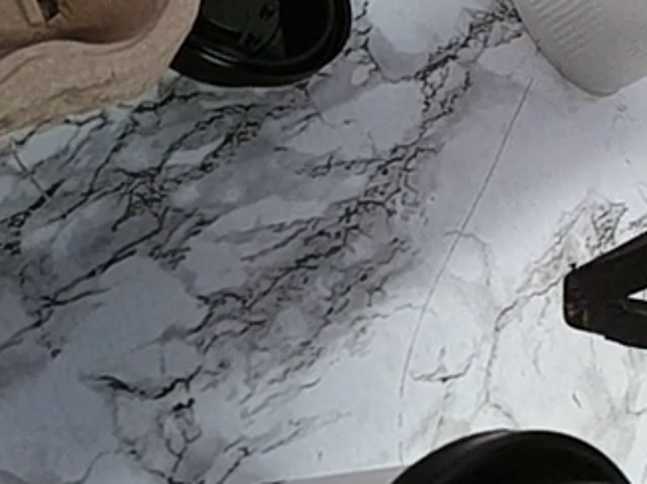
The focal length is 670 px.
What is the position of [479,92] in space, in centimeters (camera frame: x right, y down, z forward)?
(7.2, -7.0, 30.0)

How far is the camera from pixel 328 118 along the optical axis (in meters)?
0.249

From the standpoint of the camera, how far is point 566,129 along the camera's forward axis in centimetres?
33.1

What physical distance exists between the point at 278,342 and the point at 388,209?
0.070 metres

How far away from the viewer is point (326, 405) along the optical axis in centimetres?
21.5

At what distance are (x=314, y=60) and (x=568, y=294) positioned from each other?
0.385 feet

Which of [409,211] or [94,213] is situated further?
[409,211]

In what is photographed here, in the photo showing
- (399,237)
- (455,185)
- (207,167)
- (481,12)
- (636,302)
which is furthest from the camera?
(481,12)

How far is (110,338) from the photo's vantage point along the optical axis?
0.184 meters

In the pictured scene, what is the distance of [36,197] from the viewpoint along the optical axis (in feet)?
0.606

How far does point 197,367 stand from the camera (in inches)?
7.70

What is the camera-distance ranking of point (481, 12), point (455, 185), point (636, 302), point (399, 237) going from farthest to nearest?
point (481, 12), point (455, 185), point (399, 237), point (636, 302)

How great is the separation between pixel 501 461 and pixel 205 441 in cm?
11.3

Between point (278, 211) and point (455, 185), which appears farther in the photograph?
point (455, 185)

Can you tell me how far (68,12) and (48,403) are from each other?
4.54 inches

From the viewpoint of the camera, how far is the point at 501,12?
33.1cm

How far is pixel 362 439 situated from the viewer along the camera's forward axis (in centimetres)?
21.8

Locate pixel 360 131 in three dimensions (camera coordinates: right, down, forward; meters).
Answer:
(0.014, -0.042, 0.255)

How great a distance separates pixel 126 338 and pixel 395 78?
6.16 inches

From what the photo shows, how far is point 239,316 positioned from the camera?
20.8 centimetres

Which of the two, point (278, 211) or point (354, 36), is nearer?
point (278, 211)

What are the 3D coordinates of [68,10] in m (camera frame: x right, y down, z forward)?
(-0.075, -0.071, 0.184)

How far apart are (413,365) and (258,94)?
11.2 cm
